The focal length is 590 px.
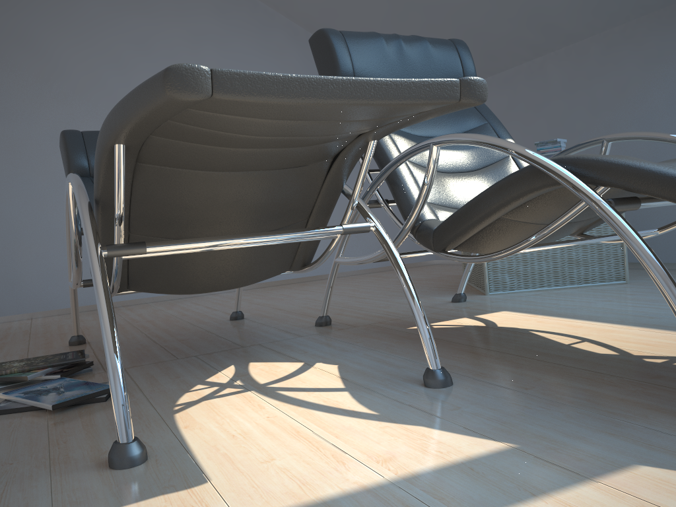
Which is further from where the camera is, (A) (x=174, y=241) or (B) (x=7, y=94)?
(B) (x=7, y=94)

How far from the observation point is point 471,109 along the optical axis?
2.53 metres

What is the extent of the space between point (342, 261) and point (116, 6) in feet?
10.1

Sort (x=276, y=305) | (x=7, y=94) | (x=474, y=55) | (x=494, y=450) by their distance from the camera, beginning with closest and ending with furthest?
(x=494, y=450) → (x=276, y=305) → (x=7, y=94) → (x=474, y=55)

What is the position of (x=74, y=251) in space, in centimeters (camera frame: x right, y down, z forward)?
(-89, -1, 198)

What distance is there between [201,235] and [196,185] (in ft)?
0.71

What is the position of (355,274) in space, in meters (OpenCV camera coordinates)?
(0.15, 0.19, 5.12)

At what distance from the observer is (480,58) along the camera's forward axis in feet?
14.5

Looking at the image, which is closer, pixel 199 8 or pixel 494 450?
pixel 494 450

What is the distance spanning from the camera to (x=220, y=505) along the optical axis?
938mm

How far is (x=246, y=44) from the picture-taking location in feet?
15.3

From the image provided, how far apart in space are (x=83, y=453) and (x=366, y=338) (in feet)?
3.81

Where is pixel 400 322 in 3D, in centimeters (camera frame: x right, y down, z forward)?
(27, 29, 249)

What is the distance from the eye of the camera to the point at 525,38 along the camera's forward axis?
402 centimetres

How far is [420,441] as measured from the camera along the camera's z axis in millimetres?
1132

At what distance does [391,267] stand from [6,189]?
307 cm

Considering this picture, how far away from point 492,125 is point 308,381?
1419mm

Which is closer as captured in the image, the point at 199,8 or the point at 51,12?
the point at 51,12

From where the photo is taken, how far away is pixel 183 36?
4445mm

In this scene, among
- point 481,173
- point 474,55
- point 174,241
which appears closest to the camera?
point 174,241

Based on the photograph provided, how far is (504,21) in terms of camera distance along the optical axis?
3926 mm

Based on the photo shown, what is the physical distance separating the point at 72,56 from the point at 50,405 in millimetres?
3296

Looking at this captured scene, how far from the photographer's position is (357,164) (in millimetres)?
5129
